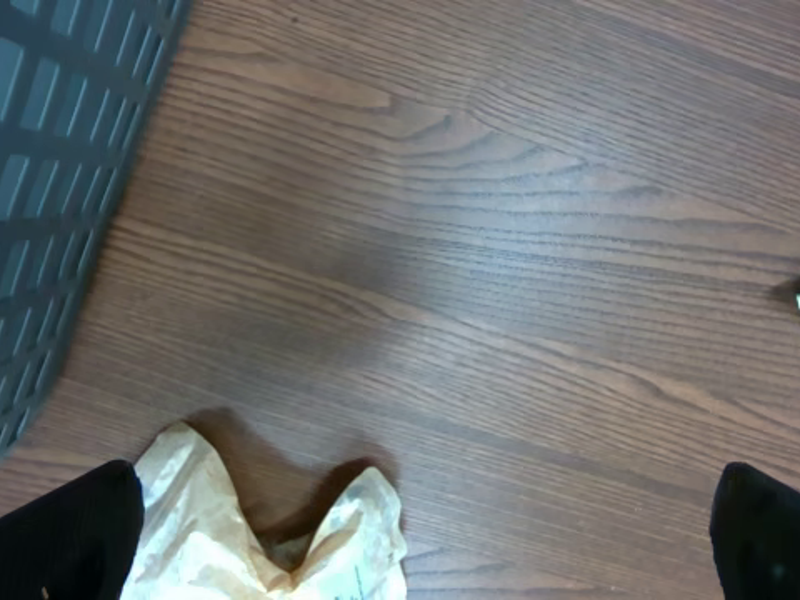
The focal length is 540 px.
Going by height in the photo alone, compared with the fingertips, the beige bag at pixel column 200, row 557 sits lower.
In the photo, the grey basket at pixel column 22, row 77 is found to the left of the gripper.
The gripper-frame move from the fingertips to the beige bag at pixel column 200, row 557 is 12.7 cm left, 19.7 cm down and 14.3 cm forward.
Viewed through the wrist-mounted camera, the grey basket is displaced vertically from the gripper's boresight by 6.0 cm up.
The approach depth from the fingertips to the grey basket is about 12.7 cm.
